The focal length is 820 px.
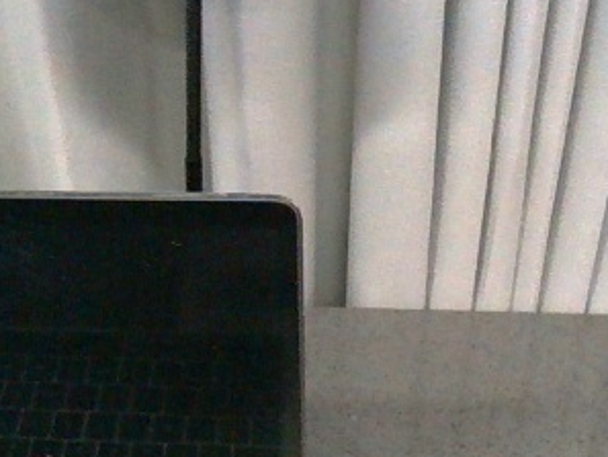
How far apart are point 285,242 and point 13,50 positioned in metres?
0.373

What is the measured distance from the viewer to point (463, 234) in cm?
60.7

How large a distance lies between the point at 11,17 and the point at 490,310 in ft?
1.349

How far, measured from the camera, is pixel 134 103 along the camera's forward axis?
24.23 inches

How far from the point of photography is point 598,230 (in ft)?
1.965

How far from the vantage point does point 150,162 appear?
644 mm

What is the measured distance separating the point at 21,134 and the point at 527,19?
378 millimetres

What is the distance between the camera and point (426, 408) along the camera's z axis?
52.7 cm

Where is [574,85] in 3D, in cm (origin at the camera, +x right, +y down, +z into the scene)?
(17.9, -9.4, 54.6)

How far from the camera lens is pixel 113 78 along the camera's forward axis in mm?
597

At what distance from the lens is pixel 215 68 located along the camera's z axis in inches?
21.51

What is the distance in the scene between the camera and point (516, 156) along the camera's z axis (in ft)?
1.865

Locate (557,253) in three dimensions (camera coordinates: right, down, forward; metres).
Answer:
(0.193, 0.019, 0.615)

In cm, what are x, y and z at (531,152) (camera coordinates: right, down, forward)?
(15.9, -5.2, 57.4)

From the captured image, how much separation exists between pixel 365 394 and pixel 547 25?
266 mm

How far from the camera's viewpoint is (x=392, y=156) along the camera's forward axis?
57.9 centimetres
